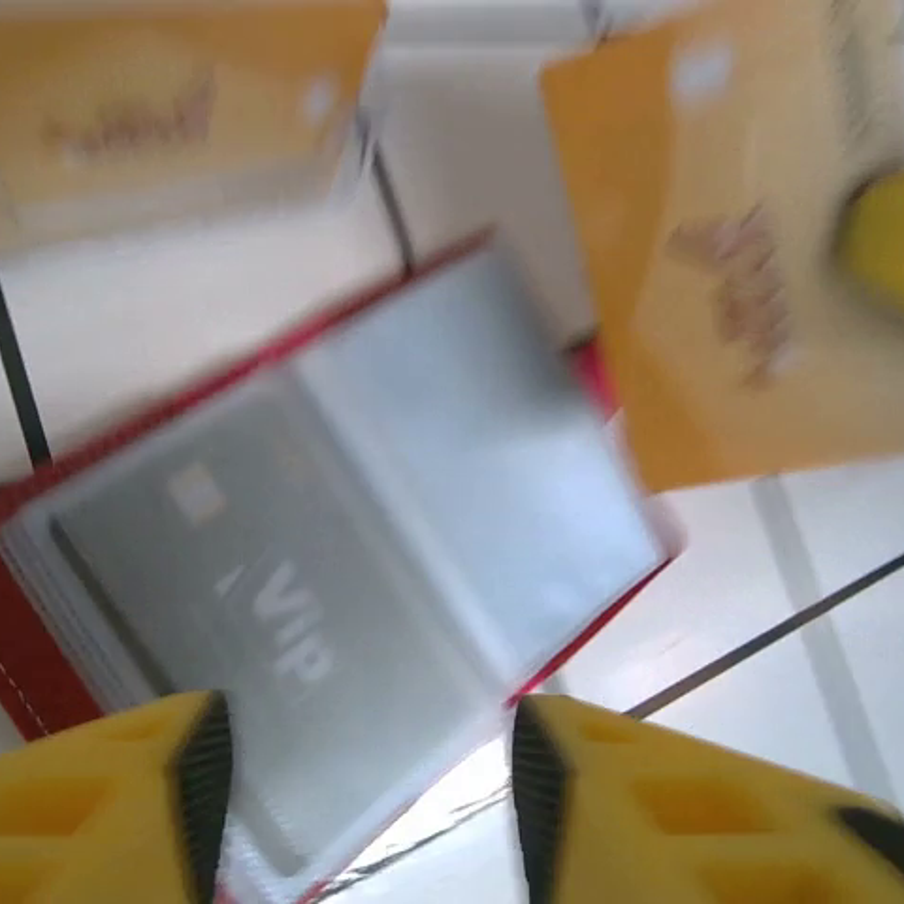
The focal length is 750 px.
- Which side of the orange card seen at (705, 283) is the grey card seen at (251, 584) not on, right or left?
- Right.
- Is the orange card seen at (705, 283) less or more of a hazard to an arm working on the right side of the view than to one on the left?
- More.
